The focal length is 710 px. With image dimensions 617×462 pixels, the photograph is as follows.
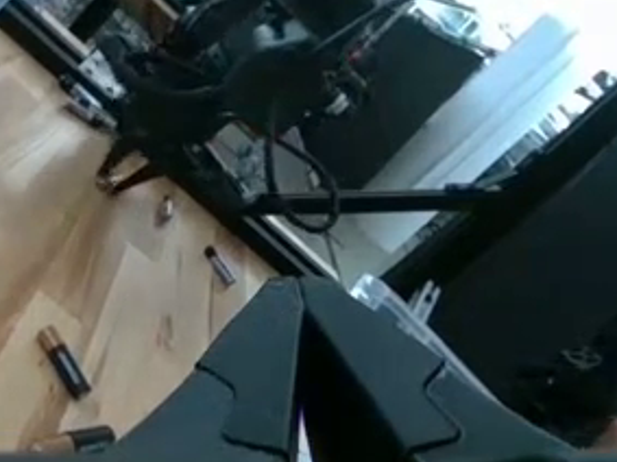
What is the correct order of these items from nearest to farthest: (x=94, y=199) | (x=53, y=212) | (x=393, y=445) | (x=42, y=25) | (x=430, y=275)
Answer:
1. (x=393, y=445)
2. (x=53, y=212)
3. (x=94, y=199)
4. (x=42, y=25)
5. (x=430, y=275)

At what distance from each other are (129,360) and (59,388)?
0.261 feet

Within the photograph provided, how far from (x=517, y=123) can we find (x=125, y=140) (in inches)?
178.34

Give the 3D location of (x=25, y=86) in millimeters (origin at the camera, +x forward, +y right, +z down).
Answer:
(645, -271, -138)

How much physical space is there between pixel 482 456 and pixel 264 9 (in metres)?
0.52

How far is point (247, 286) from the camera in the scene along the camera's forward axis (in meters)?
0.73

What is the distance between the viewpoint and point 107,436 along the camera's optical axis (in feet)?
1.20

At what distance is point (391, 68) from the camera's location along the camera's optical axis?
478.0cm

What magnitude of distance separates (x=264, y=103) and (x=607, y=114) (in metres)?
0.46

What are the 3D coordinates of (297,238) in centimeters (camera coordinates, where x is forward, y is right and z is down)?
(91.7, -1.6, 0.9)

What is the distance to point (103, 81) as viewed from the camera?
76.8 cm

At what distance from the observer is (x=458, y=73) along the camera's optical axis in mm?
4745

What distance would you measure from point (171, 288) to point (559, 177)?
48.2 centimetres

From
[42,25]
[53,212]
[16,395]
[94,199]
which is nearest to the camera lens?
[16,395]

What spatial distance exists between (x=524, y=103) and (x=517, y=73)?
0.21 metres

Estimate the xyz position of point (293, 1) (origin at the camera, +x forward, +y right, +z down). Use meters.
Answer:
(0.540, -0.012, -0.179)

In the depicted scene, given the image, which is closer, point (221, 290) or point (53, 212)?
point (53, 212)

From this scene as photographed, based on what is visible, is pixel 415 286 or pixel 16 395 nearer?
pixel 16 395

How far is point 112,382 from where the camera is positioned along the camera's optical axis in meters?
0.42

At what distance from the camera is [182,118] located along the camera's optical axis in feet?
1.79

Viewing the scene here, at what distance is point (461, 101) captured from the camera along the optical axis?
4880 mm

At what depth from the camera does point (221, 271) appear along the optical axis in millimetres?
696

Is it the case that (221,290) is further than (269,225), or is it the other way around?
(269,225)
